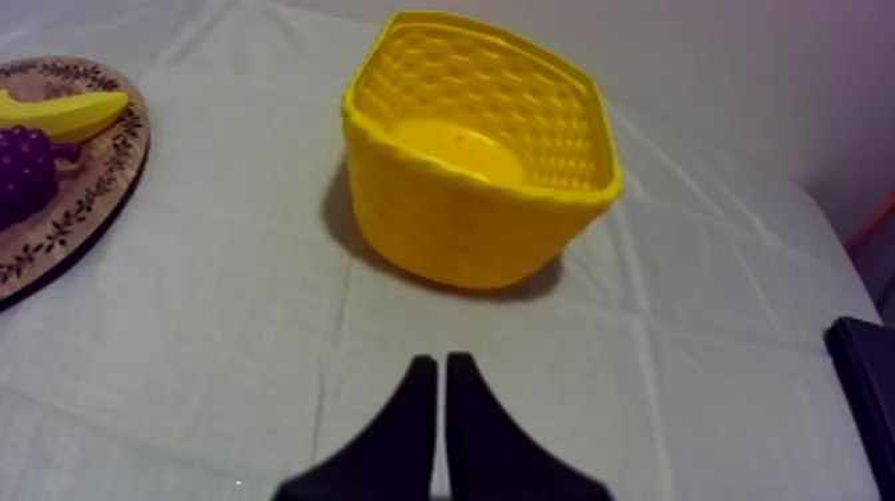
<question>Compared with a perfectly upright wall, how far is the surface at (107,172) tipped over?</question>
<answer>84°</answer>
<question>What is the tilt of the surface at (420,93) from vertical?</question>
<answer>8°</answer>
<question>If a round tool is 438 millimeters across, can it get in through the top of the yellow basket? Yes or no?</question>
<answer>no</answer>
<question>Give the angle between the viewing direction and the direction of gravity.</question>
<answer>45°</answer>
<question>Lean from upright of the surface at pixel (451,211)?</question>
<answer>9°</answer>
